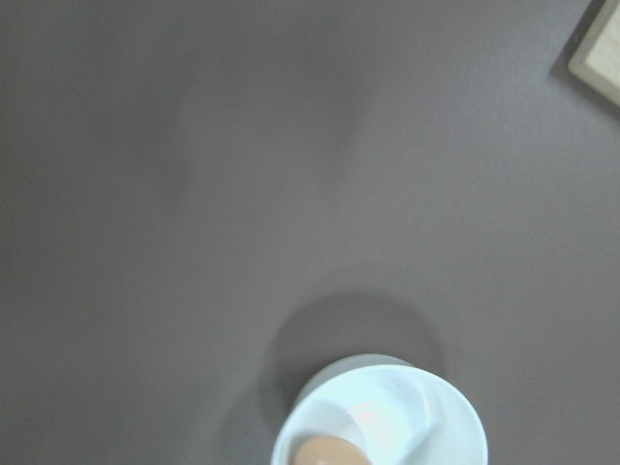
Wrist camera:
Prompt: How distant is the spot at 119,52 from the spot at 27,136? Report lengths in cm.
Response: Approximately 6.9 cm.

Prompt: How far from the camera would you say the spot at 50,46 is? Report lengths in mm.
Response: 247 mm.

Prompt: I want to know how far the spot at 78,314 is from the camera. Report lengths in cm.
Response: Close to 26.6 cm.

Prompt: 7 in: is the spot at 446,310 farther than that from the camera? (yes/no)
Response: yes

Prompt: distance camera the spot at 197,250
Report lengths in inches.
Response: Approximately 10.6 in.

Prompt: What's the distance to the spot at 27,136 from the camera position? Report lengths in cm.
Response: The camera is 25.1 cm from the spot at 27,136.

